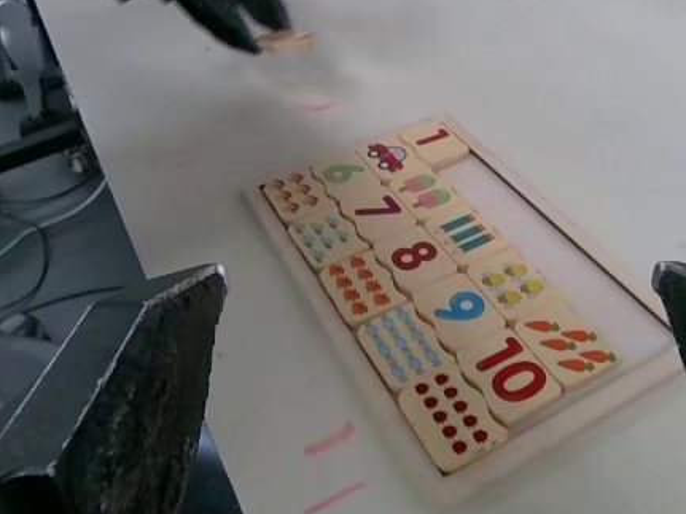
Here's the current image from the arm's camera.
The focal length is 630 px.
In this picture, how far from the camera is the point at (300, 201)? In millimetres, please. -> 319 mm
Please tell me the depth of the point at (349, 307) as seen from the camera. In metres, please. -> 0.266 m
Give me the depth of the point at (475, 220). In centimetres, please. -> 29.4 cm
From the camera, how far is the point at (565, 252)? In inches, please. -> 10.9 in
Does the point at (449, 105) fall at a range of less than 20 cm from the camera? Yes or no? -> No
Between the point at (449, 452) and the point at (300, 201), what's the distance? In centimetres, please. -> 15.3 cm
